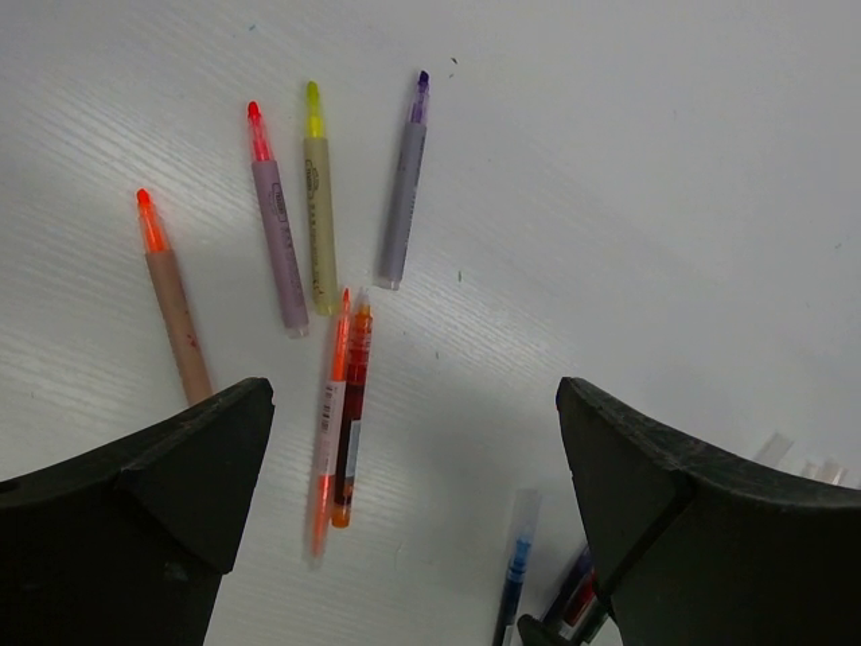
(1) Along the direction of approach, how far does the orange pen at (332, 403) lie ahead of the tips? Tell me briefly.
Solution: 5.4 centimetres.
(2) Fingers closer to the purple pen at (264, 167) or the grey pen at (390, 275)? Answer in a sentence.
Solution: The grey pen is the closer one.
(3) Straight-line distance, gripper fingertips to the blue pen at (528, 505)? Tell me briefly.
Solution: 19.9 centimetres in a straight line.
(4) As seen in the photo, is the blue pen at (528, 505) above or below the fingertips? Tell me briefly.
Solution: In the photo, the blue pen at (528, 505) is below the fingertips.
